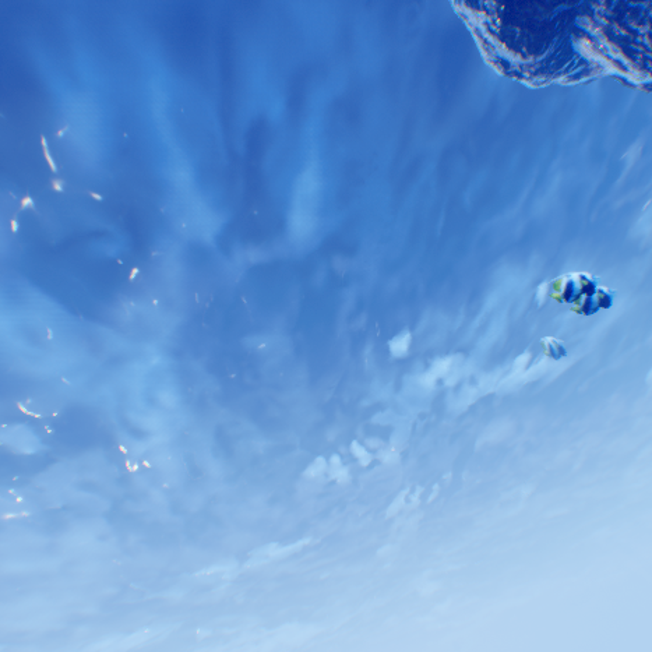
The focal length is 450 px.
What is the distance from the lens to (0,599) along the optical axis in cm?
1841

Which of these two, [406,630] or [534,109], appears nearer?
[534,109]

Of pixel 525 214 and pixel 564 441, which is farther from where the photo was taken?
pixel 564 441

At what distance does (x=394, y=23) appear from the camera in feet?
25.2

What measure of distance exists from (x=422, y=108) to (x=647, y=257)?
10.4 metres

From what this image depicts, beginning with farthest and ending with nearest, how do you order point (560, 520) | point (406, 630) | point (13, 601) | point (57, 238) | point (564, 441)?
point (406, 630), point (560, 520), point (564, 441), point (13, 601), point (57, 238)

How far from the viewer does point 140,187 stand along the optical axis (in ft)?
28.4

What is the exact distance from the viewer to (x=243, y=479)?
55.9 ft

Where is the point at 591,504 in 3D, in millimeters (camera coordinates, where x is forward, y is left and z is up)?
(33700, -20741, -13891)

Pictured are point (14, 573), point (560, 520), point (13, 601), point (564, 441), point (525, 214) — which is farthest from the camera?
point (560, 520)

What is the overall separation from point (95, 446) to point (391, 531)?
1769 centimetres

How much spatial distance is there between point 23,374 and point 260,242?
6.47 meters

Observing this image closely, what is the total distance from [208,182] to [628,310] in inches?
615

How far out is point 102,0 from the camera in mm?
6645

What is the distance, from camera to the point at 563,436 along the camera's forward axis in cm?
2269

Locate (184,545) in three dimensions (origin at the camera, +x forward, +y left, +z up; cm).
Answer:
(1947, 585, -921)

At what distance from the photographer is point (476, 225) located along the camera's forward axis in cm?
1133

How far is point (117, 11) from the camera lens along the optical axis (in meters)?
6.77

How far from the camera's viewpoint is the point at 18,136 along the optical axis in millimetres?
7612

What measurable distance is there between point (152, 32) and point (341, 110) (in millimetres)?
3350

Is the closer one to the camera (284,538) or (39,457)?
(39,457)

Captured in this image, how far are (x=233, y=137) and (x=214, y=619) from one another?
28.4 m

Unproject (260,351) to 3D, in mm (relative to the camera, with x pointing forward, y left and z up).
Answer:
(12525, 1763, -681)
